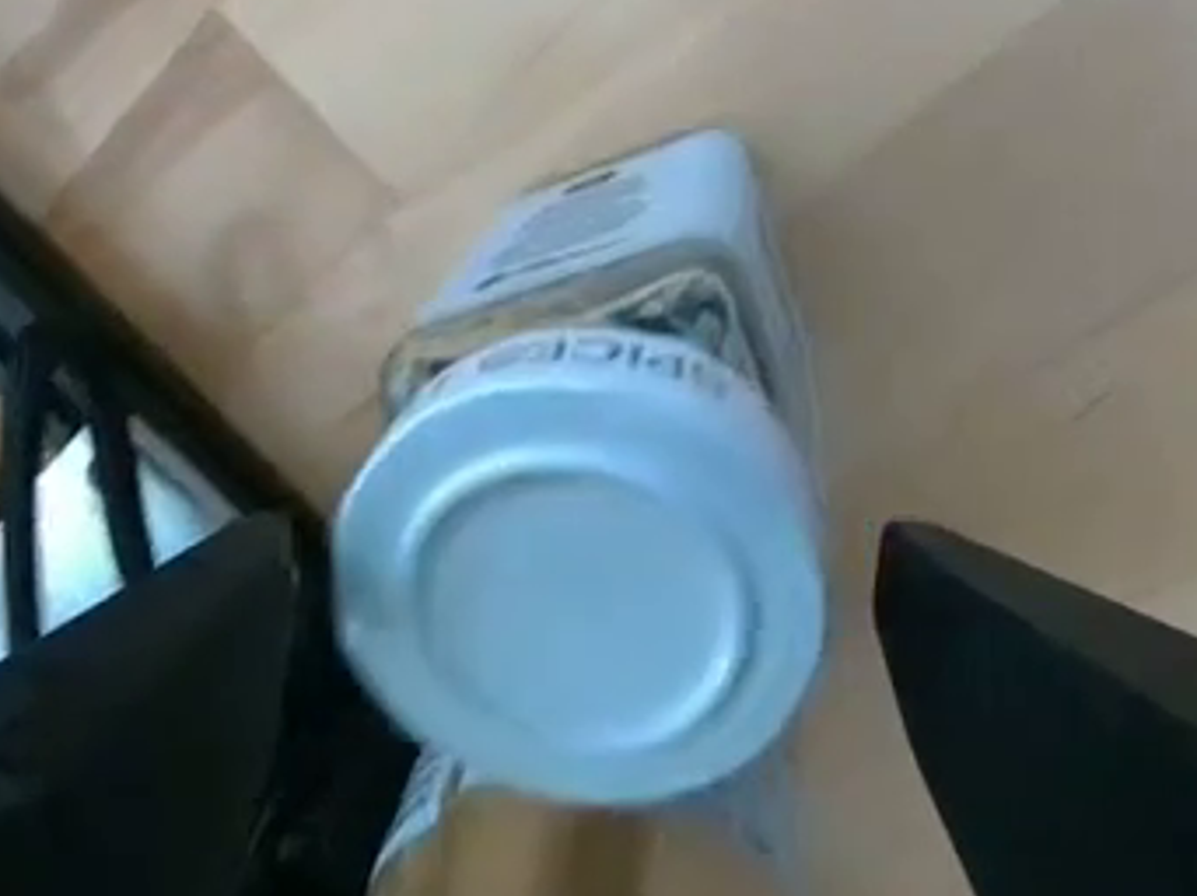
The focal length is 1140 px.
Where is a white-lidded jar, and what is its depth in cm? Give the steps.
Pixel: (579, 526)
Edges: (355, 483), (806, 462)
Size in pixels = sqrt((806 - 355)^2 + (483 - 462)^2) = 451 px
Real size: about 3.8 cm
Depth = focal length * real size / size in pixels = 1140 * 3.8 / 451 = 9.6 cm
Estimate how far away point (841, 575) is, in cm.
21.4
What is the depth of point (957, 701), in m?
0.090
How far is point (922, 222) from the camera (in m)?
0.187
